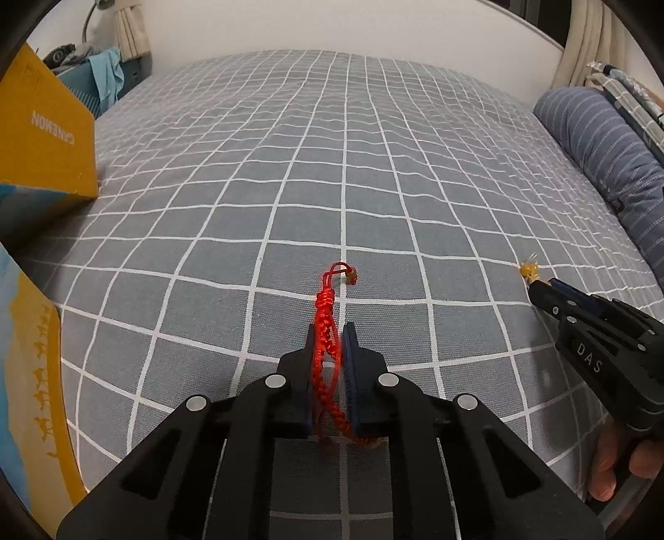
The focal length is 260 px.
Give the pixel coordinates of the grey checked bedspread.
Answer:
(332, 166)

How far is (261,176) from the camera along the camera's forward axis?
20.8 centimetres

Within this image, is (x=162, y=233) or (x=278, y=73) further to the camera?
(x=278, y=73)

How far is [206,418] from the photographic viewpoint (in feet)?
0.194

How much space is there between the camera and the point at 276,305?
0.128 m

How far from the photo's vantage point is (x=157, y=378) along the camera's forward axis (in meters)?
0.094

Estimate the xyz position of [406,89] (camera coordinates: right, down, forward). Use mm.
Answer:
(190, -451, 490)

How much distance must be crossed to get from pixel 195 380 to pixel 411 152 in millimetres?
304

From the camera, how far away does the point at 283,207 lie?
0.180 metres

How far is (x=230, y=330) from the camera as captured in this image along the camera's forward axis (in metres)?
0.116

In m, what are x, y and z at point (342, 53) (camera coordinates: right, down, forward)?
(0.042, -0.720, 0.610)

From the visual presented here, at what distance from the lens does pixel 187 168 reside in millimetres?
222

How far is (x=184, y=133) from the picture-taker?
0.969 ft

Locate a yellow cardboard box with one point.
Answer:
(45, 137)

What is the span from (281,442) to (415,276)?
0.380 ft

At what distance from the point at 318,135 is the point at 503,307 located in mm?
268

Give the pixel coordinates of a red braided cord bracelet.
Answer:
[325,328]

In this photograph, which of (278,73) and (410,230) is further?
(278,73)

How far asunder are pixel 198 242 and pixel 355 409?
14.0cm

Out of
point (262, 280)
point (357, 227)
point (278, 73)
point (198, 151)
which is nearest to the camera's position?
point (262, 280)
